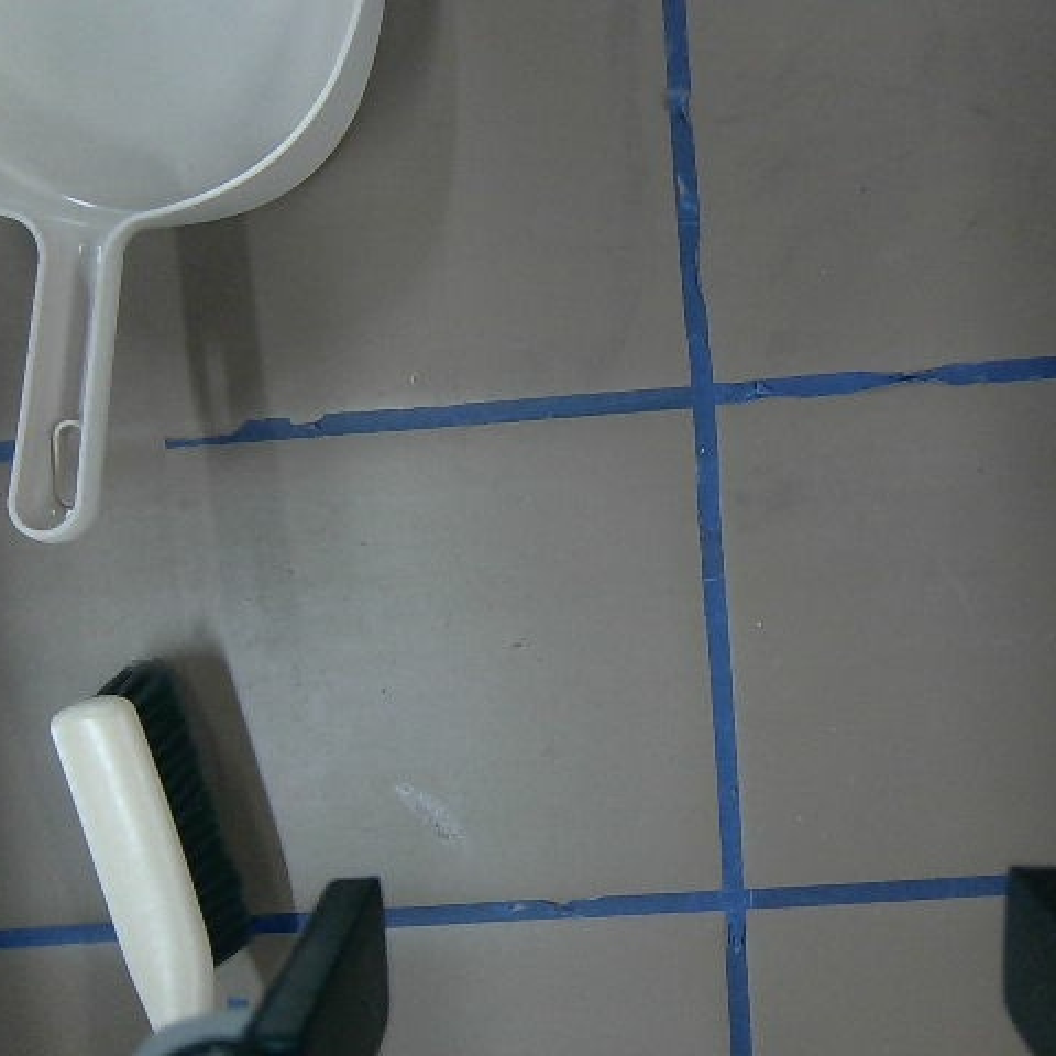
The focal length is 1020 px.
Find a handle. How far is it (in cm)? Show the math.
Position in the image: (62, 430)
Edge pixels: (48, 542), (81, 227)
Apparent size = √((81 - 48)² + (542 - 227)²) = 317 px
True size ≈ 13.0 cm
Depth = focal length · true size / apparent size = 1020 · 13.0 / 317 = 41.8 cm
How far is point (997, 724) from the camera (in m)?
0.472
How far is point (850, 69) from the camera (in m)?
0.445
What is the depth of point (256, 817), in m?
0.494
